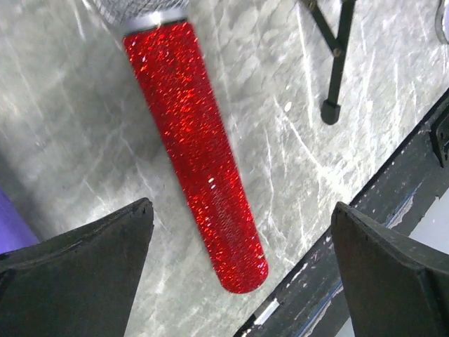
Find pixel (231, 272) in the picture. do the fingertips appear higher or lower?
Higher.
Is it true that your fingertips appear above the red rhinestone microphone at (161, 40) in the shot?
No.
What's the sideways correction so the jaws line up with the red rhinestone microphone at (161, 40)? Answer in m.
0.041 m left.
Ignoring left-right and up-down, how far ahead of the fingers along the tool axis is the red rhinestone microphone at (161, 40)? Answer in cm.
6.3 cm.
